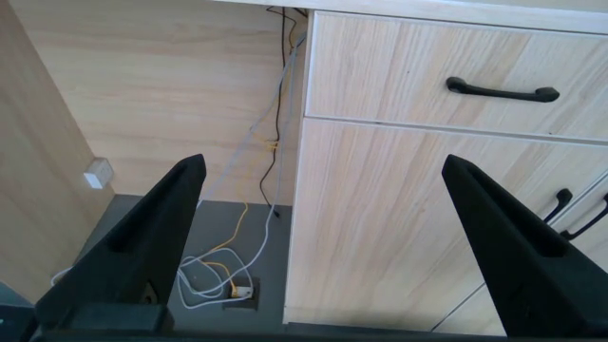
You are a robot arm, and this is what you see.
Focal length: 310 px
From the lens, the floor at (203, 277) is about 43 inches away.
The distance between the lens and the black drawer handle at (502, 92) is 13 inches.
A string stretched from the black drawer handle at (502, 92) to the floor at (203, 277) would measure 40 inches.
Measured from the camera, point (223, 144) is 42 inches away.
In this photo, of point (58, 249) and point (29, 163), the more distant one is point (58, 249).
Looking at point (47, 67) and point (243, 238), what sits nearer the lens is point (47, 67).
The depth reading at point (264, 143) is 42 inches.
